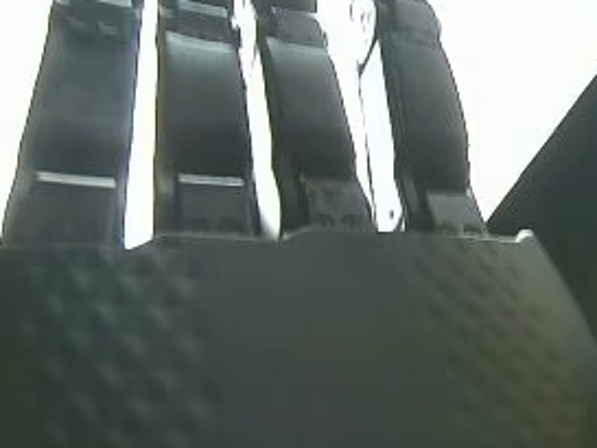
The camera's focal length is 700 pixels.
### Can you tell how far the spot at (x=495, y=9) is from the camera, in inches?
Roughly 20.4 in from the viewpoint.

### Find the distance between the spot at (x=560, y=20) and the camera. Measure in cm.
That's 53.6 cm.

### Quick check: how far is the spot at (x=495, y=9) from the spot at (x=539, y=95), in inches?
3.7 in

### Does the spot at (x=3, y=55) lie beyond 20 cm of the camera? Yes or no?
Yes.

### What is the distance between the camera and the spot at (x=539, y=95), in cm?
It's roughly 56.8 cm from the lens.

